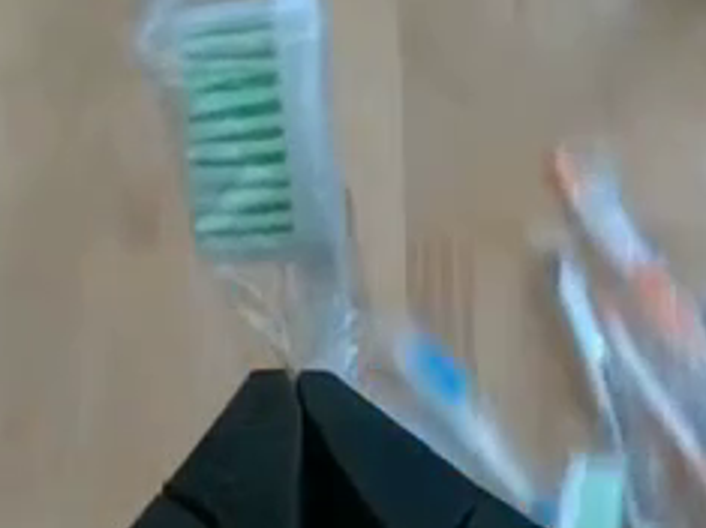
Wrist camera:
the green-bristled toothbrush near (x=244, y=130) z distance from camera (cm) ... 10.3
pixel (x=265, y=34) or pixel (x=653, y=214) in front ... pixel (x=265, y=34)
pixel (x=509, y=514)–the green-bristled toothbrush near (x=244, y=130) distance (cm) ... 4.9
